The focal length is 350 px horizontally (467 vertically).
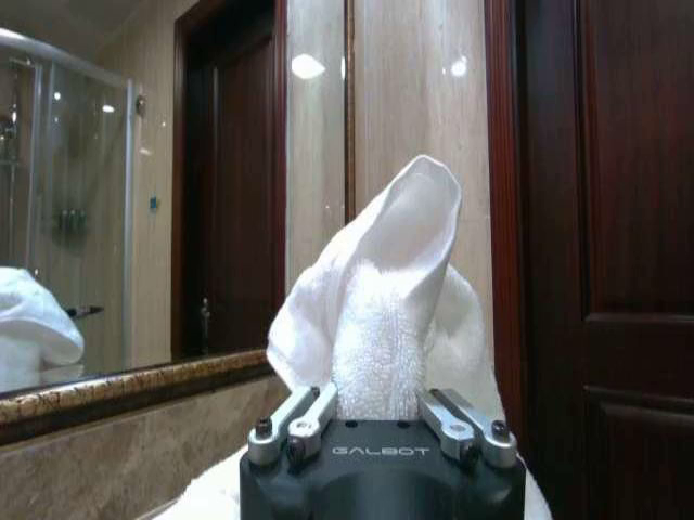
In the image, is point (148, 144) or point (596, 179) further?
point (148, 144)

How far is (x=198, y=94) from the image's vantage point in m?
1.699

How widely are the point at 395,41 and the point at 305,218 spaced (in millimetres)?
512

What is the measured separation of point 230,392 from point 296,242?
2.105 feet

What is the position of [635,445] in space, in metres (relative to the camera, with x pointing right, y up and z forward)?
(0.637, -0.308, 0.798)

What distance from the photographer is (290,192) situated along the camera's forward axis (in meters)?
1.277

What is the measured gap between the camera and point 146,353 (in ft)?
5.621

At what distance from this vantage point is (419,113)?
102.7 centimetres

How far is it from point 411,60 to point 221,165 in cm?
98.2

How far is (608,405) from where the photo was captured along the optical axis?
2.708ft

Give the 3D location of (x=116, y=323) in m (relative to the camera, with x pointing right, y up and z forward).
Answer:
(-1.235, -0.234, 1.840)

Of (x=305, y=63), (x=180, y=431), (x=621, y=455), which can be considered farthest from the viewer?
(x=305, y=63)

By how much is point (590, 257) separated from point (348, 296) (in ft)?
2.847

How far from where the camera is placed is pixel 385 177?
1069 mm

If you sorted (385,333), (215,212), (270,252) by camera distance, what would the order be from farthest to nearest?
1. (215,212)
2. (270,252)
3. (385,333)

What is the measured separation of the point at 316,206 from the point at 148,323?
3.518 feet

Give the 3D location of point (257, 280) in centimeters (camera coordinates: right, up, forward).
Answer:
(-39.3, -5.0, 145.9)

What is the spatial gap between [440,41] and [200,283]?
1.280 m

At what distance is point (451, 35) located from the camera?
38.67 inches

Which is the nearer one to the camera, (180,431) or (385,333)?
(385,333)

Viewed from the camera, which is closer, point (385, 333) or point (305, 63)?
point (385, 333)

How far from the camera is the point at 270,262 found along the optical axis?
1412 millimetres

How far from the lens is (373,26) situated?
1.124 metres
